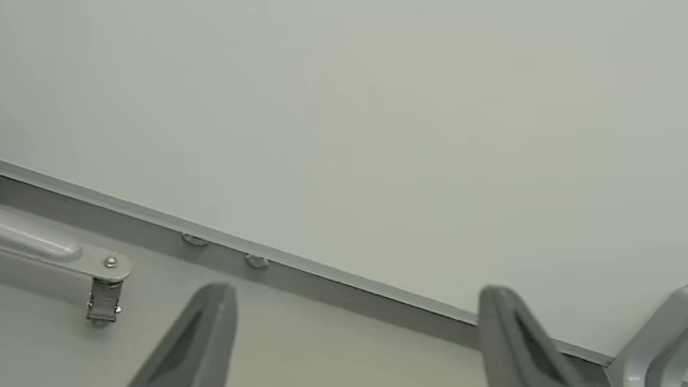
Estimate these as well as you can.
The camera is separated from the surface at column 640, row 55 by 68 centimeters.
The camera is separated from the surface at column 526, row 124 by 72 centimeters.
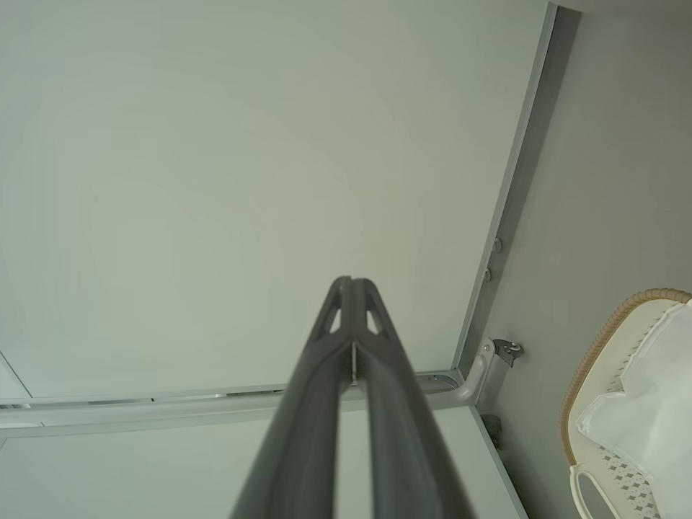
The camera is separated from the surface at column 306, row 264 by 79 centimeters.
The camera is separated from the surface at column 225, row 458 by 79 centimeters.
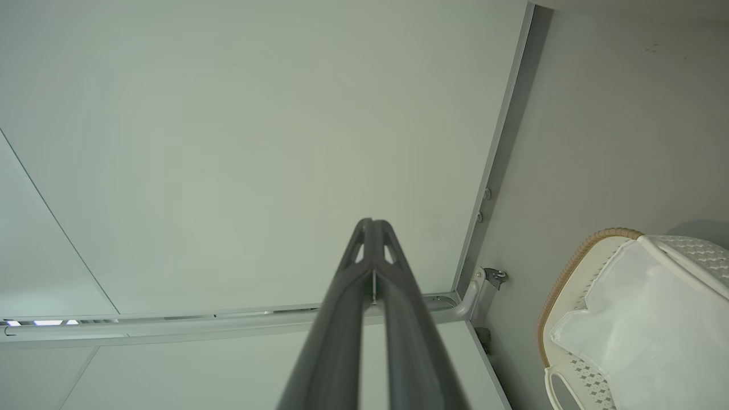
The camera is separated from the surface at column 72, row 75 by 53 centimeters.
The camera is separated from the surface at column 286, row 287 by 93 centimeters.
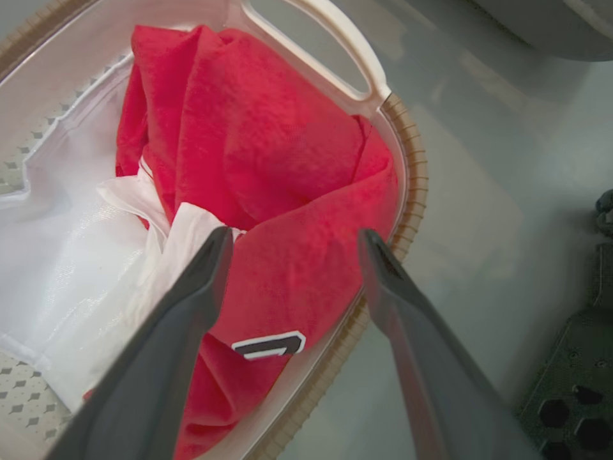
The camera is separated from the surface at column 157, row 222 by 24 centimeters.
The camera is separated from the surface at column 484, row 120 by 38 centimeters.
